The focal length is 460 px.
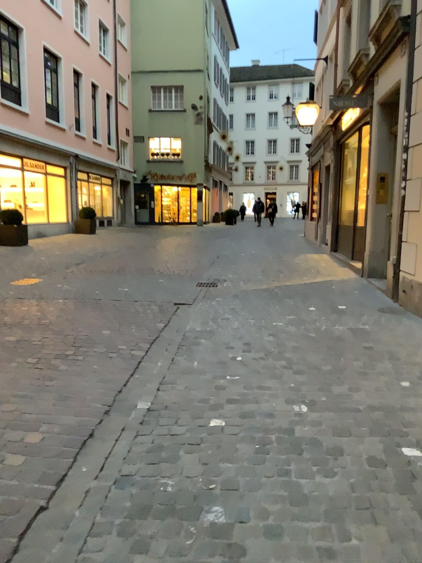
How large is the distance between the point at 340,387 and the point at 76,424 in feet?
5.68

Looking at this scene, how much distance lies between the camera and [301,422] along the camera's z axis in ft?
8.78

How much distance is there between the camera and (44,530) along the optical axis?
1820 mm

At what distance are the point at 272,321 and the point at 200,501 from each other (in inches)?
118

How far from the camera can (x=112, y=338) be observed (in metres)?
4.20

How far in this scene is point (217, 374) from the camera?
3.45 m

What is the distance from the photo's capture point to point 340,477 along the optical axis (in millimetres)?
2137

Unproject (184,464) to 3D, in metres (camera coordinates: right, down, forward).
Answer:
(-0.12, 0.92, 2.26)

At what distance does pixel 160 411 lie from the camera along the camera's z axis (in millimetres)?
2838

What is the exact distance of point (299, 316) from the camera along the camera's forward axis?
16.4 ft

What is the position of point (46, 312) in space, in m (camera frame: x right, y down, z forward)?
(-1.72, 0.39, 4.86)

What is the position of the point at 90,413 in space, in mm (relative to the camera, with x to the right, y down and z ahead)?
(-718, 827, 2777)

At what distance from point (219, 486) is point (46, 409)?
1.26m

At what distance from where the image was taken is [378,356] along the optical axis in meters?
3.75

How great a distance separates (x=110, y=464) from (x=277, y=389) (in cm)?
130

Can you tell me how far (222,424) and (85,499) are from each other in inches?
35.4

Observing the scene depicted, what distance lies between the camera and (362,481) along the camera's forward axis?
2102 mm
